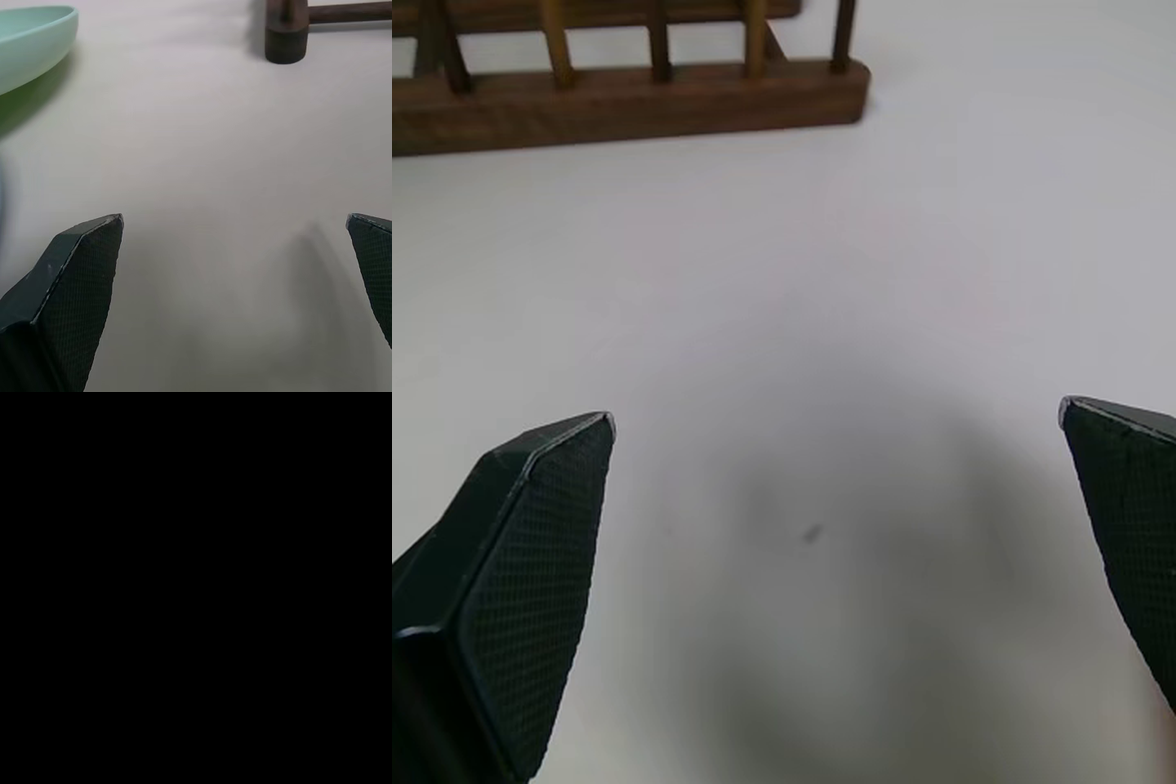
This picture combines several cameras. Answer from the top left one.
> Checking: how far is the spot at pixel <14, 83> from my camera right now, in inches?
About 6.7 inches
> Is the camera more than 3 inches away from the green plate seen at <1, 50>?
Yep
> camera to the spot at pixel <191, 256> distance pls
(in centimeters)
About 12.0 centimeters
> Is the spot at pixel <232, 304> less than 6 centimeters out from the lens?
Nope
